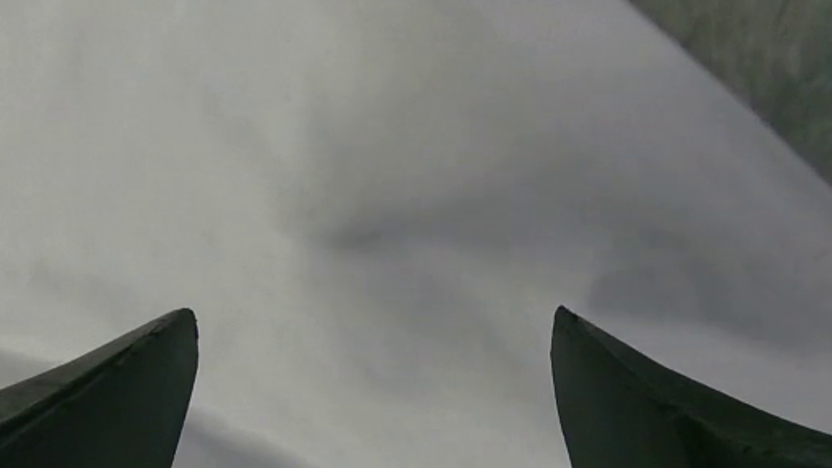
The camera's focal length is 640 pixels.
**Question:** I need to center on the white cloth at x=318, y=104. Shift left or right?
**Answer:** Looks like left.

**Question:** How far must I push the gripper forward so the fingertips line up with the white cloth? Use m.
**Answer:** 0.055m along the approach axis.

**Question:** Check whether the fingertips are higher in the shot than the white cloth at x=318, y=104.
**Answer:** No.

